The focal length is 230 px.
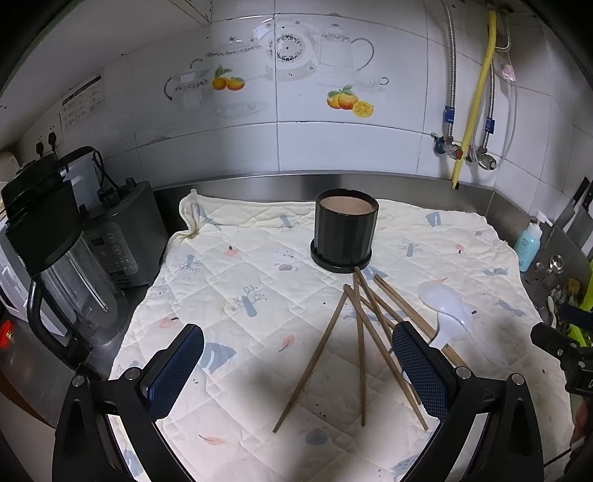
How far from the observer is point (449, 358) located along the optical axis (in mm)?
238

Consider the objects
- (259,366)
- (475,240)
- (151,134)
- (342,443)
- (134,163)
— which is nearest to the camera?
(342,443)

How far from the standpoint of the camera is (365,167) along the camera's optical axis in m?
0.47

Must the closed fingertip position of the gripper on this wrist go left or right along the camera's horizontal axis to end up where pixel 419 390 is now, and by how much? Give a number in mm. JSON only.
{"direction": "right", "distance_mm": 51}

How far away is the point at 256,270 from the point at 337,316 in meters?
0.16

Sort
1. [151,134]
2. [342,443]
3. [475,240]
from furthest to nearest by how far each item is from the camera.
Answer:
1. [475,240]
2. [151,134]
3. [342,443]

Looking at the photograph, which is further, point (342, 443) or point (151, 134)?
point (151, 134)

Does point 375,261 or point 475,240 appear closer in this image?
point 375,261

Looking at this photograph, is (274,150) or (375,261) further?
(274,150)

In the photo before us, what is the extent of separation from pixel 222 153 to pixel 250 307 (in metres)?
0.32

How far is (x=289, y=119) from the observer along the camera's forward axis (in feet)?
1.30

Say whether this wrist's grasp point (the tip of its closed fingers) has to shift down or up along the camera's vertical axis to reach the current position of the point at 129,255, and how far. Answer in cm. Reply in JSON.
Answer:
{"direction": "up", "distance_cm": 3.8}

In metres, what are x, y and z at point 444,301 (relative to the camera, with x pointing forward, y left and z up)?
(0.317, -0.245, -0.072)

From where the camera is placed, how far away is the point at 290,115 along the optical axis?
390mm

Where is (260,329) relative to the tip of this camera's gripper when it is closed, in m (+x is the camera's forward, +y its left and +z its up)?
(0.166, 0.049, -0.062)

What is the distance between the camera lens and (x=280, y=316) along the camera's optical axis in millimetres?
313

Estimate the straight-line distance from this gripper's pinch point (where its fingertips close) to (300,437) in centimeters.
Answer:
16.3

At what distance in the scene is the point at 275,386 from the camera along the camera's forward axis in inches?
9.22

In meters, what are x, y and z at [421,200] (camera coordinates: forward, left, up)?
(0.496, -0.310, 0.142)

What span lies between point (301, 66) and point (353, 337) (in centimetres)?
47.8

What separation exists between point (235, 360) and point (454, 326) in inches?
12.34

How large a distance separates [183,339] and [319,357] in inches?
8.32

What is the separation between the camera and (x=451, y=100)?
32.2 cm

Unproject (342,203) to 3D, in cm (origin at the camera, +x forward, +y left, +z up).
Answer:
(39.6, -8.1, 9.7)

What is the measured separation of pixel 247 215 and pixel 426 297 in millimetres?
388

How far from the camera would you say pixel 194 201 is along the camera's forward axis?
0.44 m

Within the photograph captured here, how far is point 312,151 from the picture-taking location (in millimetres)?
442
